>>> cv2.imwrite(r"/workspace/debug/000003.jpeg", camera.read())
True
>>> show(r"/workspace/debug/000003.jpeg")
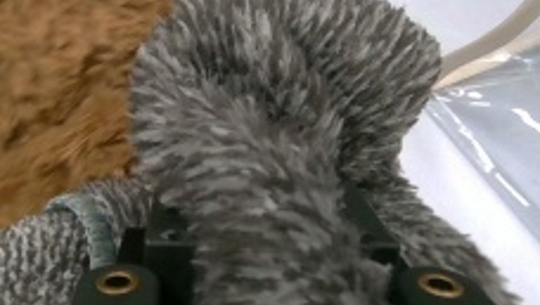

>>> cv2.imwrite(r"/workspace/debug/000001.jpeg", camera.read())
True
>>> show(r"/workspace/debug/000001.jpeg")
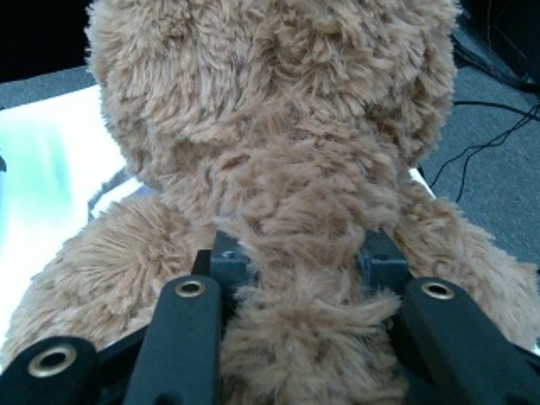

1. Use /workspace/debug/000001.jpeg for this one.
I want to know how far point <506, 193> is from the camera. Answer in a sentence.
The z-distance from the camera to point <506, 193> is 124 centimetres.
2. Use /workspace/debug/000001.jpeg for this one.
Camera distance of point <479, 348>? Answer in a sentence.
Relative to the camera, point <479, 348> sits at a depth of 6 centimetres.
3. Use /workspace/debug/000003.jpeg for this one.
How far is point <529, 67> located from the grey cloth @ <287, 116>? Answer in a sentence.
The actual distance between point <529, 67> and the grey cloth @ <287, 116> is close to 27 centimetres.
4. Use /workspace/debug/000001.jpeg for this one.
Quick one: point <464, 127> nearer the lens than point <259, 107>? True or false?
false
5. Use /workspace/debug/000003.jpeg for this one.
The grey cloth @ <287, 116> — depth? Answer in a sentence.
The distance between the lens and the grey cloth @ <287, 116> is 9 centimetres.
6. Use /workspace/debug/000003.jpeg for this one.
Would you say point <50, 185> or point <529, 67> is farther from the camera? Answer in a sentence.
Checking point <50, 185> against point <529, 67>, the farther from the camera turns out to be point <529, 67>.
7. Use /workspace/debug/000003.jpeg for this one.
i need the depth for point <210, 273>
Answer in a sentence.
The picture puts point <210, 273> at a depth of 7 centimetres.
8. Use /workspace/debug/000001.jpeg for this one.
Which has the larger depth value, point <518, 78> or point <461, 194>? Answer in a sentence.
From the camera's viewpoint, the farther of point <518, 78> and point <461, 194> is point <518, 78>.
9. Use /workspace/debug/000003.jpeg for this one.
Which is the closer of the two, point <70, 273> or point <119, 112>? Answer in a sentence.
Point <70, 273> and point <119, 112> differ in depth, and the closer of them is point <70, 273>.
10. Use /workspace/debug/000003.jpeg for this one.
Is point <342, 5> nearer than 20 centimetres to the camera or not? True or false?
true
